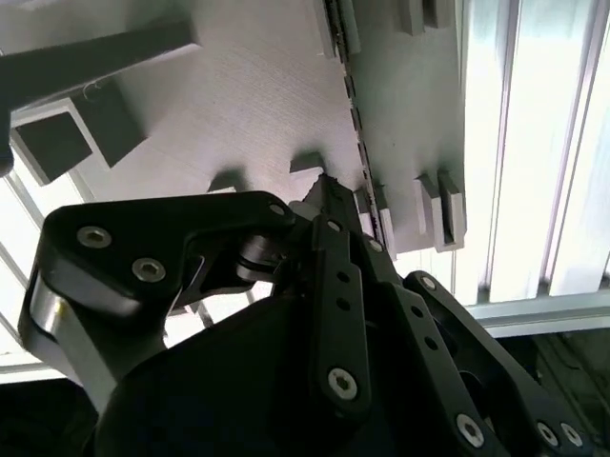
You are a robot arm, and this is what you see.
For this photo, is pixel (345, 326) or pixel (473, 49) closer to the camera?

Pixel (345, 326)

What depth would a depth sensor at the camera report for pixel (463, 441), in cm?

Approximately 6.3 centimetres

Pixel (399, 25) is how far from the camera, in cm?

Approximately 16.7 centimetres

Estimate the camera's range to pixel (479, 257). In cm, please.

Approximately 24.1 centimetres

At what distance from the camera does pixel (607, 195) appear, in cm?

Approximately 21.4 centimetres

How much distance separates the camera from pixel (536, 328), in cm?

Approximately 27.2 centimetres

